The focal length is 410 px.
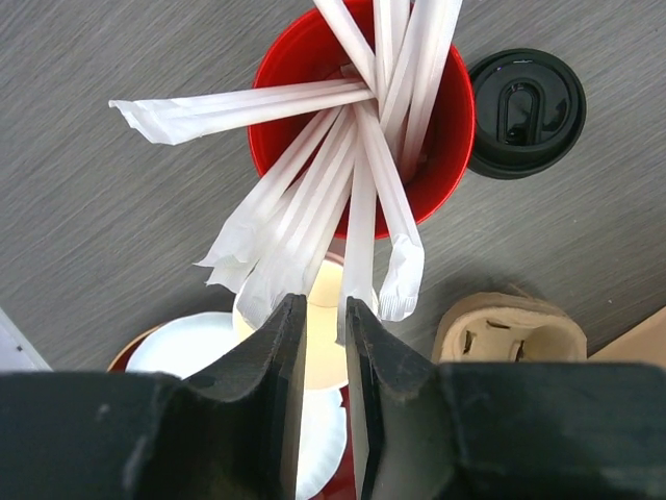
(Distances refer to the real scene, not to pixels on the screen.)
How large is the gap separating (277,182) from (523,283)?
0.822ft

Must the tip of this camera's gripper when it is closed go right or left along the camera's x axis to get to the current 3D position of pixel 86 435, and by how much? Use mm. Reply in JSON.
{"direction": "left", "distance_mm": 16}

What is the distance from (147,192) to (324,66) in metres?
0.212

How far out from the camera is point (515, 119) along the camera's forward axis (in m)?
0.275

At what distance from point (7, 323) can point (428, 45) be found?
1.652 ft

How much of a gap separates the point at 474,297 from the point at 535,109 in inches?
5.46

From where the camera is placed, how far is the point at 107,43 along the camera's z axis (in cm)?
33.4

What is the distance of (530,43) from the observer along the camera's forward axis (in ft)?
0.983

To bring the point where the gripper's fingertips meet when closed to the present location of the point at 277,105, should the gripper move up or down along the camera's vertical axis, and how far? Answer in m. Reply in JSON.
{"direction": "up", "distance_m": 0.085}

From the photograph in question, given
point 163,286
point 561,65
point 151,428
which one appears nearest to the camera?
point 151,428

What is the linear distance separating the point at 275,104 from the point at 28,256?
0.349 meters

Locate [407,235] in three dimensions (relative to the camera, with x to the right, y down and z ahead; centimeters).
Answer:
(2.7, -0.6, 15.1)

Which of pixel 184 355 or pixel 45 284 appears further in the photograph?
pixel 45 284

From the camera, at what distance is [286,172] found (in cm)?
20.2

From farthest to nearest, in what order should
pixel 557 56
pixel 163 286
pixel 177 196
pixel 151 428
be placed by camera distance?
pixel 163 286, pixel 177 196, pixel 557 56, pixel 151 428

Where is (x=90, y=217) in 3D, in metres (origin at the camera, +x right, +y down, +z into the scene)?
(-0.226, -0.032, 0.376)

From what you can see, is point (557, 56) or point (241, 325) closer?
point (241, 325)

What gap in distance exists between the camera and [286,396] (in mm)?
82

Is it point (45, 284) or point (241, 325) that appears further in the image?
point (45, 284)

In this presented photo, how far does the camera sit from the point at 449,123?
211 mm

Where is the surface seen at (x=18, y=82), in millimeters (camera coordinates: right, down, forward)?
(-275, -147, 352)

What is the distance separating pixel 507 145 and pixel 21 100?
40.4 centimetres

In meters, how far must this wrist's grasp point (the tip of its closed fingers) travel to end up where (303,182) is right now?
0.077

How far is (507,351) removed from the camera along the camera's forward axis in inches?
13.39

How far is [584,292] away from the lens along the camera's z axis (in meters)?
0.344

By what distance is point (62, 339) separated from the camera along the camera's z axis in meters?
0.415

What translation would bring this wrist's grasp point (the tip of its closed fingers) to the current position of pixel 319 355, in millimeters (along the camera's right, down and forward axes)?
(-5, 45, 101)
